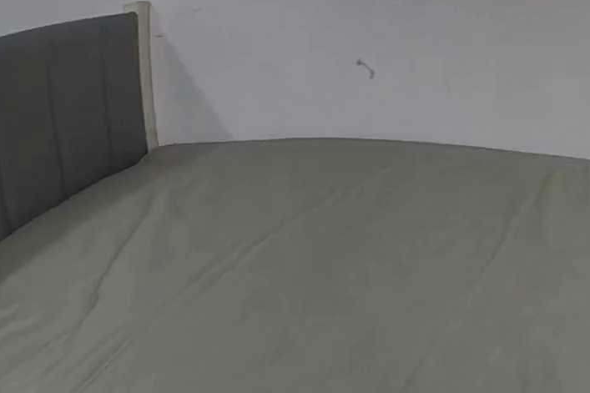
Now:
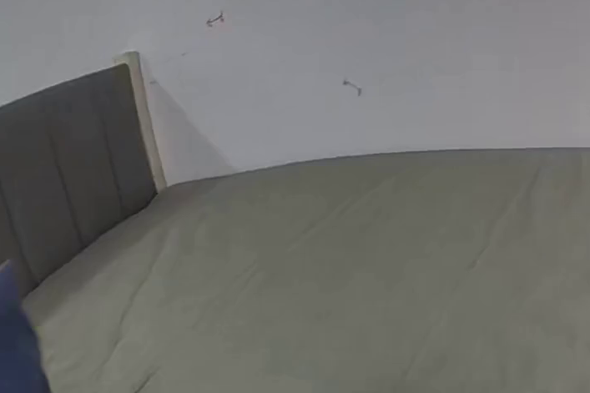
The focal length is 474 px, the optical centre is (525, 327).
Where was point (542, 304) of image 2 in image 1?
[561, 312]
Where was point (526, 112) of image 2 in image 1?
[538, 117]
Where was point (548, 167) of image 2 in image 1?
[557, 175]
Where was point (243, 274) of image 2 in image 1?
[238, 244]
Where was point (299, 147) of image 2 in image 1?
[301, 122]
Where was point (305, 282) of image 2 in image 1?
[307, 261]
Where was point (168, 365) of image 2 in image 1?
[151, 332]
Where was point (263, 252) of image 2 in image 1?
[260, 224]
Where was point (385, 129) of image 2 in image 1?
[392, 116]
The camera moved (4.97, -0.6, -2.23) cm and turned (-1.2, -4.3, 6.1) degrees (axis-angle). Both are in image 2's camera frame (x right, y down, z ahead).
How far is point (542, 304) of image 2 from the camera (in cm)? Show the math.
Match in image 1: (561, 312)
Lens distortion: small
Without the rotation = (561, 312) rotated by (1.2, 4.3, -6.1) degrees = (595, 296)
Parallax in x = 595 − 542 = 53 px
Pixels from centre = 595 − 525 = 70 px
Depth = (focal length × move right − pixels from centre × move ahead) / parallax = (474 × 4.97 − 70 × (-2.23)) / 53 = (2355.78 − (-156.1)) / 53 = 2511.88 / 53 = 47.4 cm
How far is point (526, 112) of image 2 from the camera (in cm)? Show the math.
Match in image 1: (538, 117)
Lens distortion: too large to triangulate
Depth ≈ 98.4 cm
